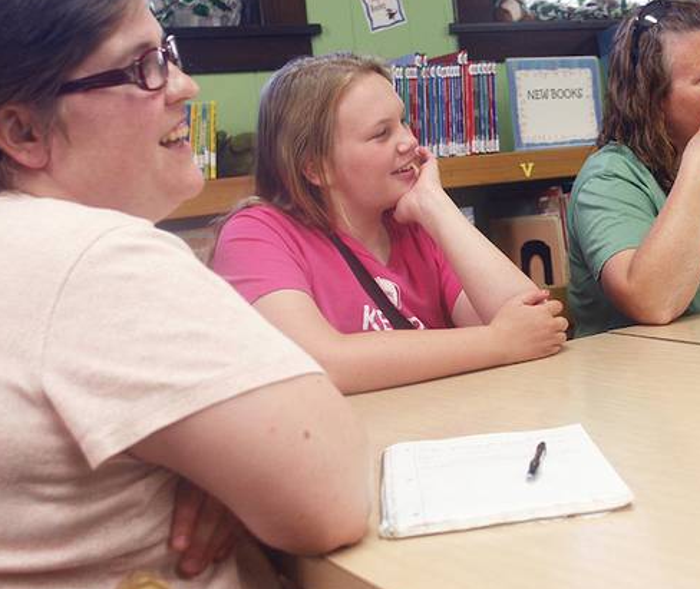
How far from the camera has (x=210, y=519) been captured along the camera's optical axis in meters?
0.82

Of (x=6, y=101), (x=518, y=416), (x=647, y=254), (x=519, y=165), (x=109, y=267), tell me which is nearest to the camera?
(x=109, y=267)

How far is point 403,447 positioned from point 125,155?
1.35ft

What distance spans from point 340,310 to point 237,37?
56.5 inches

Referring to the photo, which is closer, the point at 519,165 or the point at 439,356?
the point at 439,356

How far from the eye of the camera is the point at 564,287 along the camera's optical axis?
2.76m

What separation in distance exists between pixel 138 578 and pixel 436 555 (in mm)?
330

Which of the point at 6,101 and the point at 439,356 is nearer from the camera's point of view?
the point at 6,101

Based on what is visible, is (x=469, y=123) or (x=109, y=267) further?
(x=469, y=123)

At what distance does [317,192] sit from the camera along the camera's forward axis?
1736 millimetres

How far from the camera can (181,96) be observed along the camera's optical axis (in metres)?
1.04

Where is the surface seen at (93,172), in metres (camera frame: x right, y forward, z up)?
(-0.24, 0.95, 0.12)

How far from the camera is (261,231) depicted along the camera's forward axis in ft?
5.23

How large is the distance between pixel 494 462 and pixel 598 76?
2.34 m

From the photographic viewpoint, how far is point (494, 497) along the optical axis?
859 mm

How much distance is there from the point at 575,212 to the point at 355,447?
1203mm

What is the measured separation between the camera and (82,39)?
902mm

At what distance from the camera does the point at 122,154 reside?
968mm

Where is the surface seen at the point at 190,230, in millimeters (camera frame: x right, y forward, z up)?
(-390, 2450, 158)

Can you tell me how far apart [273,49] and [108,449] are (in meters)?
2.30

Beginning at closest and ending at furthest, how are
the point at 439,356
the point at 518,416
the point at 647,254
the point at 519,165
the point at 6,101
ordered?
the point at 6,101, the point at 518,416, the point at 439,356, the point at 647,254, the point at 519,165

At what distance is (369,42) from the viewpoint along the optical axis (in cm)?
300

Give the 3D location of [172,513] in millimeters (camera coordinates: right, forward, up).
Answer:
(-144, 821, -179)
